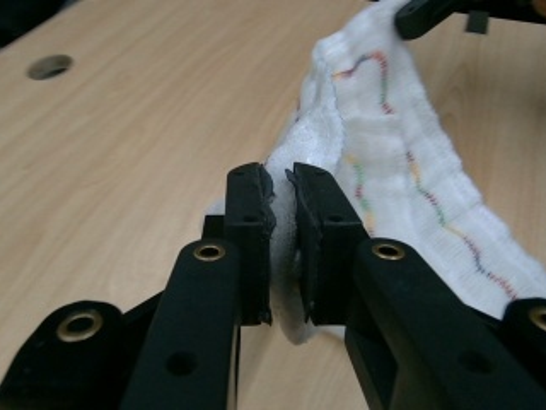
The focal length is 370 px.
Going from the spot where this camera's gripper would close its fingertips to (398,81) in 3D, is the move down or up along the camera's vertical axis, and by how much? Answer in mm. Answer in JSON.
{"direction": "up", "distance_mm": 87}

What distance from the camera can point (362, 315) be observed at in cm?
7.9

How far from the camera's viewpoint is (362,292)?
0.244ft

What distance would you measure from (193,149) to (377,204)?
0.491 feet

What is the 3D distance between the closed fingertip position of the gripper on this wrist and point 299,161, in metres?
0.02

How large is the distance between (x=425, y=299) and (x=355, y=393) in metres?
0.15

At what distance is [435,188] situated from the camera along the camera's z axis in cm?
25.4

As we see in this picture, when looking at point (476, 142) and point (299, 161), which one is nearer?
point (299, 161)

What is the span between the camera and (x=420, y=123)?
0.26 meters

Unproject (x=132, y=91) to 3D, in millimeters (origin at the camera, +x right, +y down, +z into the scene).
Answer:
(-137, -110, 350)

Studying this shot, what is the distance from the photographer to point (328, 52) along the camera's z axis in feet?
0.78

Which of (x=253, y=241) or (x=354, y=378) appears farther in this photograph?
(x=354, y=378)

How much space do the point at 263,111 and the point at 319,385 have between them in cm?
22.3

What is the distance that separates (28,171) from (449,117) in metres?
0.35

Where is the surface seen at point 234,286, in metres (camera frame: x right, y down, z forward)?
(-0.007, 0.015, 0.066)

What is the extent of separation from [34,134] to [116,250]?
162 mm

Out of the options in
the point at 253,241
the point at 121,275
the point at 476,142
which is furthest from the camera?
the point at 476,142

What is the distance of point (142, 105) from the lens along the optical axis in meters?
0.34

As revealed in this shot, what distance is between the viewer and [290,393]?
0.19 meters

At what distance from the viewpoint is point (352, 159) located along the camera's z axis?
0.24 meters

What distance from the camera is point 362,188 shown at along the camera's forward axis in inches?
9.74

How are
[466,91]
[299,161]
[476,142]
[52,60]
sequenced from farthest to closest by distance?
[52,60] → [466,91] → [476,142] → [299,161]

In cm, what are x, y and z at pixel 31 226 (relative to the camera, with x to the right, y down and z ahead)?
(-17.3, 1.5, 25.3)

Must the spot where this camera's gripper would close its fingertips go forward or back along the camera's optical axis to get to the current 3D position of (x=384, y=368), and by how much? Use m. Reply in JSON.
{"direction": "back", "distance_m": 0.041}

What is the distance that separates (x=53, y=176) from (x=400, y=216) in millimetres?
261

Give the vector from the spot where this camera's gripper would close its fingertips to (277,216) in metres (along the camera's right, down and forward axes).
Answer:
(-0.002, -0.003, -0.009)

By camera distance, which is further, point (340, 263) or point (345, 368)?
point (345, 368)
